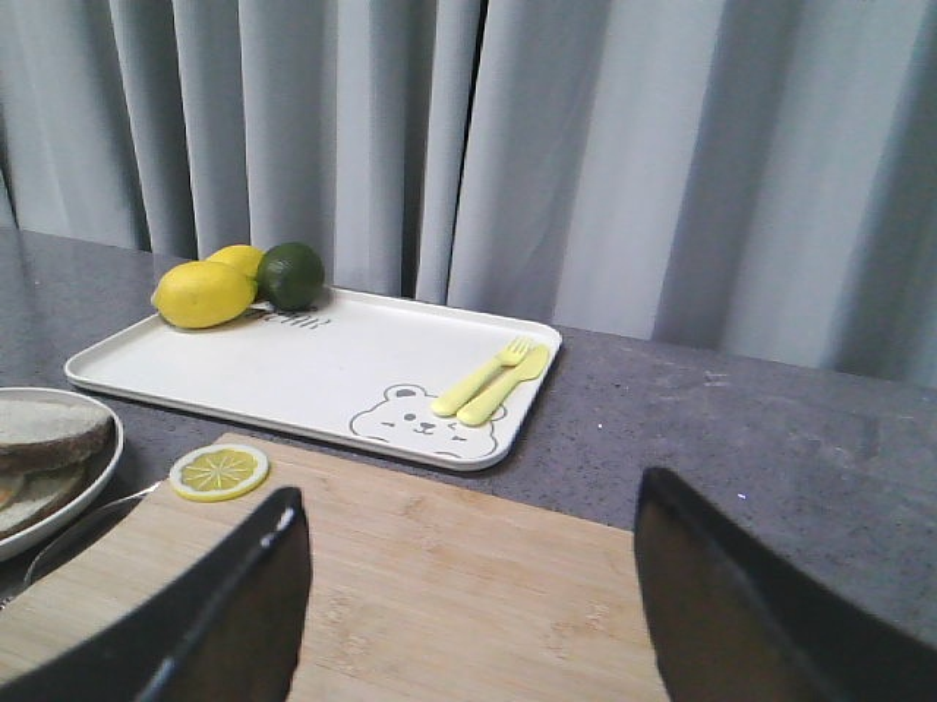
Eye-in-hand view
[INFO] Gripper-view vertical move to the wooden cutting board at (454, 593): Down
[INFO] end effector approach distance the wooden cutting board: 208 mm
[INFO] camera depth of the bread at (44, 435): 439 mm
[INFO] left or right from the fingertips to the bread at (44, 435): Left
[INFO] the wooden cutting board offset from gripper (L/R): 10 mm to the left
